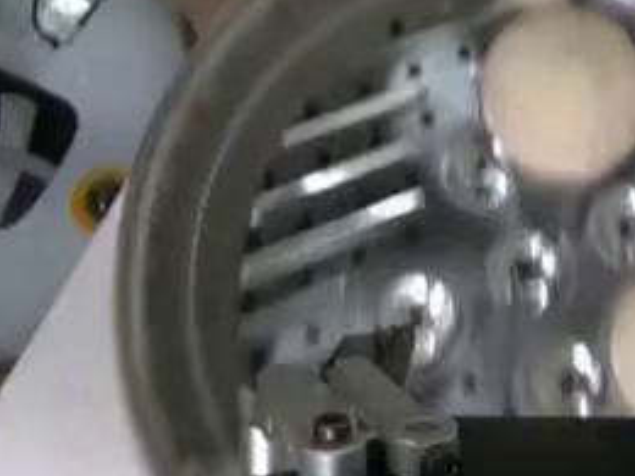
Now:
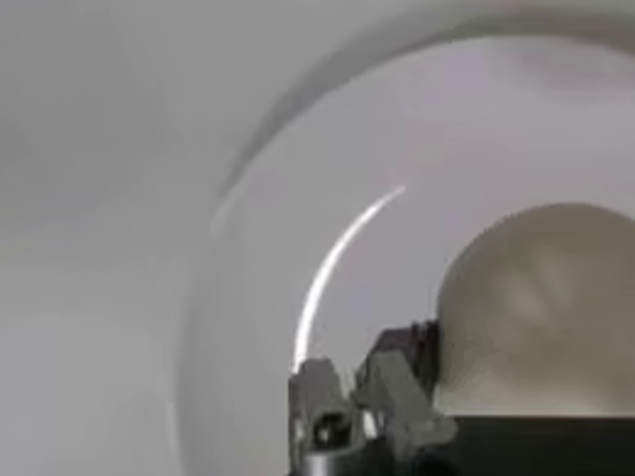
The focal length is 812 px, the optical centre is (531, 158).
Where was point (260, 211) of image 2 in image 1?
out of view
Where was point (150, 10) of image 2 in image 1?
out of view
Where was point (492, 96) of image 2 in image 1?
out of view
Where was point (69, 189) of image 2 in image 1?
out of view
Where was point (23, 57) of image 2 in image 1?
out of view
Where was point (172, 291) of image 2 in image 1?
out of view
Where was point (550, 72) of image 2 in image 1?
out of view
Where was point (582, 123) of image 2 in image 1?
out of view
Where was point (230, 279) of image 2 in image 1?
out of view
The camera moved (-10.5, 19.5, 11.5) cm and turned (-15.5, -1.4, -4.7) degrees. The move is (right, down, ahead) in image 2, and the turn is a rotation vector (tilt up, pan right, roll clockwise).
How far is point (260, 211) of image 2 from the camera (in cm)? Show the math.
In image 1: out of view, so can't triangulate
Estimated depth ≈ 36.1 cm
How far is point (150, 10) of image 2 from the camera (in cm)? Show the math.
In image 1: out of view, so can't triangulate
Estimated depth ≈ 37.0 cm
